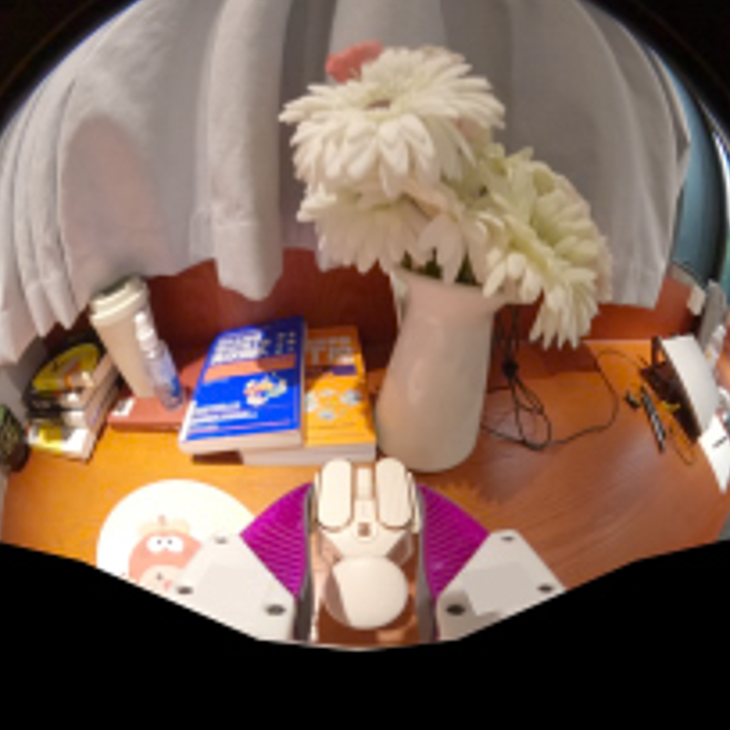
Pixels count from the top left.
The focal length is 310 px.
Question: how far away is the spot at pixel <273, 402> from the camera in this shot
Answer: The distance between the lens and the spot at pixel <273, 402> is 32.6cm.

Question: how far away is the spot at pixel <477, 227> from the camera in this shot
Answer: The distance between the lens and the spot at pixel <477, 227> is 13.5cm.

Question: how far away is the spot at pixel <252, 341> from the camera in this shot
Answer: The distance between the lens and the spot at pixel <252, 341> is 41.7cm.

